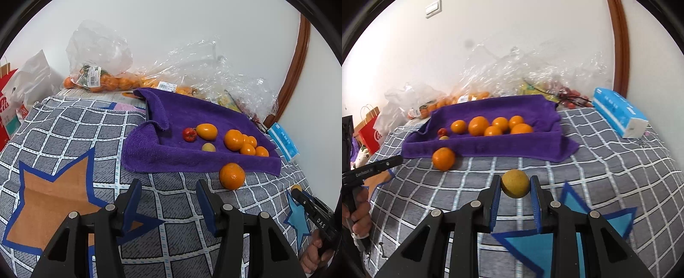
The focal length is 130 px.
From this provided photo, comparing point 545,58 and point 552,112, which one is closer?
point 552,112

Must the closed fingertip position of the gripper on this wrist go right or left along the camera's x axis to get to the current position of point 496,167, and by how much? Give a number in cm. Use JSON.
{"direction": "left", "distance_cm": 3.1}

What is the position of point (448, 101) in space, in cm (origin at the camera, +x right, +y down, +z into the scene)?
(-28.0, -18.4, 47.4)

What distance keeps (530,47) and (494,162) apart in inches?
17.53

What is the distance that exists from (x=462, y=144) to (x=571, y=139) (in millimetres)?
198

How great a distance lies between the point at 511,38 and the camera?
1.227 feet

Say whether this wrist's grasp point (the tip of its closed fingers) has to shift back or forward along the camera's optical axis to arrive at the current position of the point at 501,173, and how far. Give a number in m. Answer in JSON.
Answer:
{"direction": "forward", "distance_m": 0.062}

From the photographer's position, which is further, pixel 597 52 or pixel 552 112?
pixel 597 52

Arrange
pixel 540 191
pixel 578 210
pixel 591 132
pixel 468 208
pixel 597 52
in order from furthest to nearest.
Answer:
1. pixel 597 52
2. pixel 591 132
3. pixel 578 210
4. pixel 540 191
5. pixel 468 208

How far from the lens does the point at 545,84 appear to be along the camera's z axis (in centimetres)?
36.6

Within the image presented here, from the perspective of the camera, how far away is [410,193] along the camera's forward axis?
0.513 ft

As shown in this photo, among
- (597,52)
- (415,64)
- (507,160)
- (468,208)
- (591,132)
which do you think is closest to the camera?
(468,208)

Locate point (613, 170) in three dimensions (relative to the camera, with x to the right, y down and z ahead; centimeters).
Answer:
(14.5, 3.6, 15.2)

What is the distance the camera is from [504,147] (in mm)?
210

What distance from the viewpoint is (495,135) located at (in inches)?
8.14

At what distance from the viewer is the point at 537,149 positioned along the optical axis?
20.2 cm

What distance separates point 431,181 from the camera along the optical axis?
0.18 metres

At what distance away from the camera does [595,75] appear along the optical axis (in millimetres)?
359

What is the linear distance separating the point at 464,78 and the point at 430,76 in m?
0.22

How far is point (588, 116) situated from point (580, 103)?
76 mm

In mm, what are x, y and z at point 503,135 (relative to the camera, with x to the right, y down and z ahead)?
(-20, -16, 206)

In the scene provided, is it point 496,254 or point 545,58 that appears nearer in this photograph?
point 496,254

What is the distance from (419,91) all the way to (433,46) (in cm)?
24.9

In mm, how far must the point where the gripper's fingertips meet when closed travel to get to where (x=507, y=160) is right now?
85

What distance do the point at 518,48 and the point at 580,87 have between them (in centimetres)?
26.8

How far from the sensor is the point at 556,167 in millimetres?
179

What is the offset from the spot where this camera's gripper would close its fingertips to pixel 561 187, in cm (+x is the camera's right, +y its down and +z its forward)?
(5.7, 1.7, 2.6)
